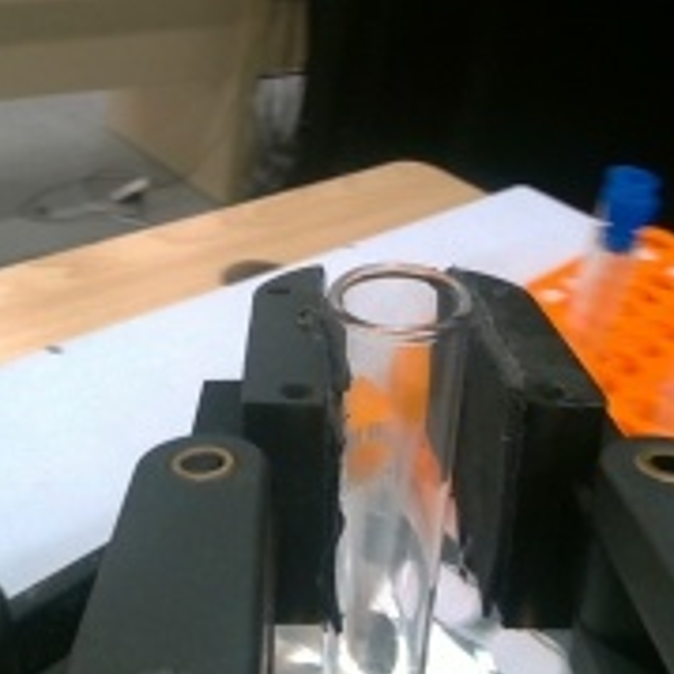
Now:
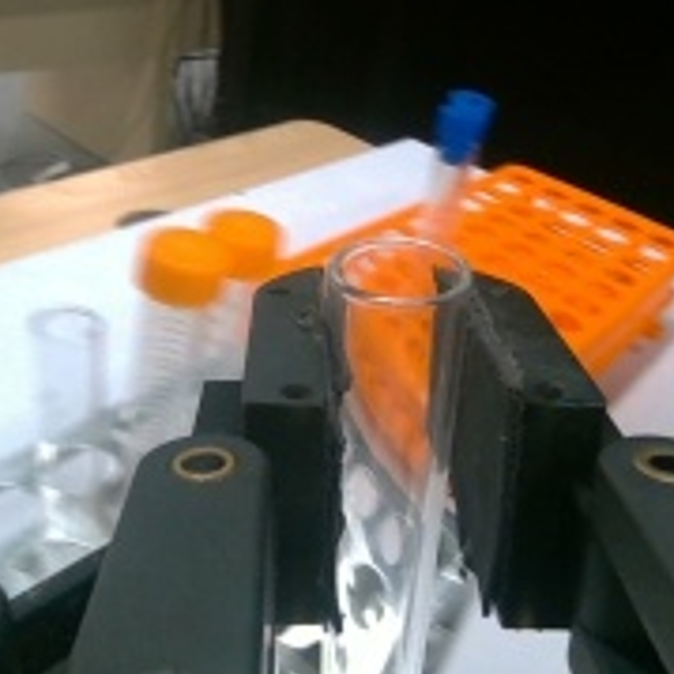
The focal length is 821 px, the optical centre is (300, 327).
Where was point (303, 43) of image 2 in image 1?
[390, 67]
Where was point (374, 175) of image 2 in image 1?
[491, 227]
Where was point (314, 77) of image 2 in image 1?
[400, 101]
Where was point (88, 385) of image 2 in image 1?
hidden
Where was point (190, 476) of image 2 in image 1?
on the gripper
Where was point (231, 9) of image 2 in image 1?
[318, 32]
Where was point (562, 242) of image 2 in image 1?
out of view
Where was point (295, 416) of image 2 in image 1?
on the gripper
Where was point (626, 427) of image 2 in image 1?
out of view
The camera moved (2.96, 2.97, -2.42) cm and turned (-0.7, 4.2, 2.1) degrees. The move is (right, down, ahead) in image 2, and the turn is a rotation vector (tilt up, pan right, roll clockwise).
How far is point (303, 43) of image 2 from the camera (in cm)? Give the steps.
In image 1: (390, 67)
Lens distortion: small
With the camera's turn undone = (390, 67) rotated by (0.7, -4.2, -2.1) degrees = (320, 55)
Shift in x = 320 - 303 = 17 px
Pixels from centre = 320 - 300 = 20 px
Depth = (focal length · move right - pixels from centre · move ahead) / shift = (821 · 2.96 - 20 · (-2.42)) / 17 = (2430.16 - (-48.4)) / 17 = 2478.56 / 17 = 145.8 cm
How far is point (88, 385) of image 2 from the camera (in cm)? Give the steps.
In image 1: hidden, so can't triangulate
Depth ≈ 18.8 cm
